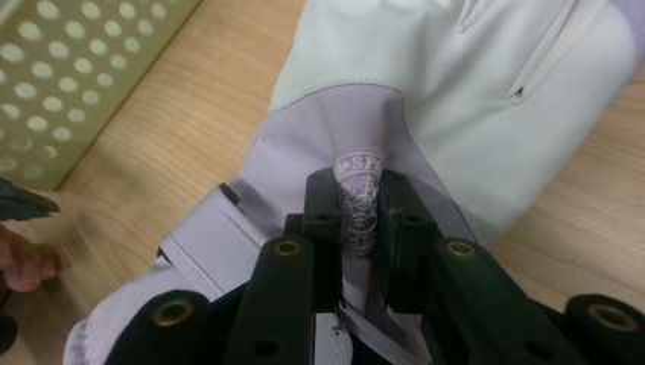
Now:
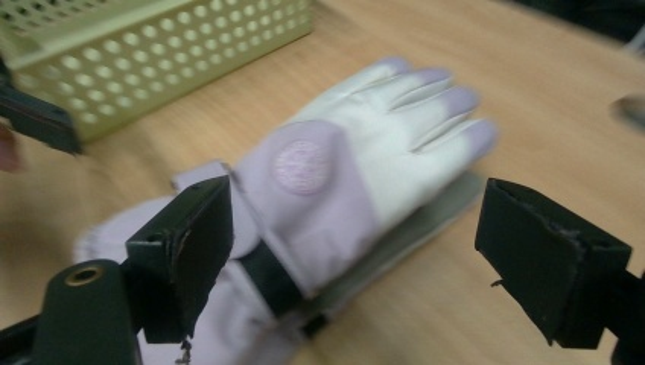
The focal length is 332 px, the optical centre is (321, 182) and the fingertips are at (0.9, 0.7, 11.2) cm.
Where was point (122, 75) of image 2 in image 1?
[52, 84]
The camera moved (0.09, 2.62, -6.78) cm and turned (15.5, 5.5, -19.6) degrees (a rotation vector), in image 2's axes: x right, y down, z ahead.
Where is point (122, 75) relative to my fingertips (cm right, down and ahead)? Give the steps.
In image 1: (52, 84)
Lens distortion: small
Without the rotation = (52, 84) rotated by (-15.5, -5.5, 19.6) degrees = (55, 83)
Parallax in x = 55 - 122 = -67 px
Pixels from centre = 55 - 321 = -266 px
Depth = (focal length * move right - pixels from centre * move ahead) / parallax = (332 * 0.09 - (-266) * (-6.78)) / (-67) = (29.88 - 1803.48) / (-67) = -1773.6 / (-67) = 26.5 cm
Right of the camera: about -16.1 cm
Down from the camera: about -8.6 cm
From the fingertips = (right, down, depth) - fingertips = (-16.1, -8.6, 26.5) - (0.9, 0.7, 11.2) = (-17.0, -9.3, 15.3) cm
Between the fingers? no
